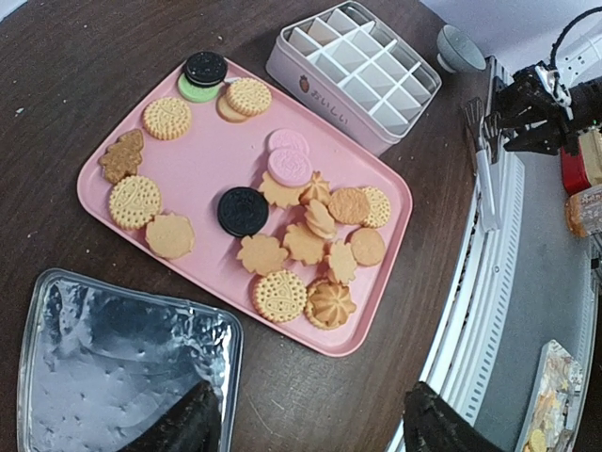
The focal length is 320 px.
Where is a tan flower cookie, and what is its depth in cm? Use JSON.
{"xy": [306, 247], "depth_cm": 28.5}
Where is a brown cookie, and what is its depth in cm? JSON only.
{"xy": [348, 206], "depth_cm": 31.9}
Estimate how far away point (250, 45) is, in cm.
34.6
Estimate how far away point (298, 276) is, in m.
0.29
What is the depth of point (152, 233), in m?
0.24
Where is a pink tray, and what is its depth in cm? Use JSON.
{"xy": [220, 155], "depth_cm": 29.2}
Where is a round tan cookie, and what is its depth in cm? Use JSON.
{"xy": [134, 201], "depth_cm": 24.0}
